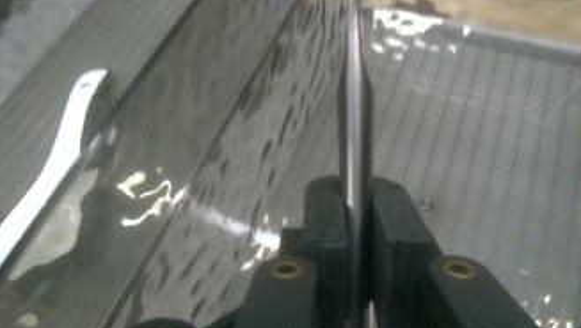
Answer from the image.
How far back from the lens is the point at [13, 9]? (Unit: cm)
25 cm
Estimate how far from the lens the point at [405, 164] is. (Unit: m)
0.20 m
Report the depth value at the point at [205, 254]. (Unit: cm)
19 cm
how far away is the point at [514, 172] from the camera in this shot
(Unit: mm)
189 mm
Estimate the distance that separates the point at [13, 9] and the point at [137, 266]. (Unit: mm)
185 mm
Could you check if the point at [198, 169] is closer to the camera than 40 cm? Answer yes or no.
yes
